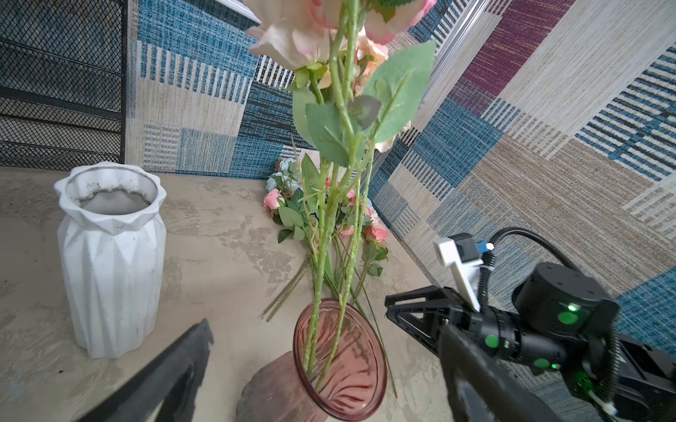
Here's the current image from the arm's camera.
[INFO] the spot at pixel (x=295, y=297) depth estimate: 49.1 cm
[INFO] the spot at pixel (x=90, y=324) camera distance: 25.0 cm
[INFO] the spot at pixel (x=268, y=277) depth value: 49.5 cm
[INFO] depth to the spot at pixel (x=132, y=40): 41.6 cm
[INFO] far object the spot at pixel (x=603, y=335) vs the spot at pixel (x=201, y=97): the spot at pixel (x=201, y=97)
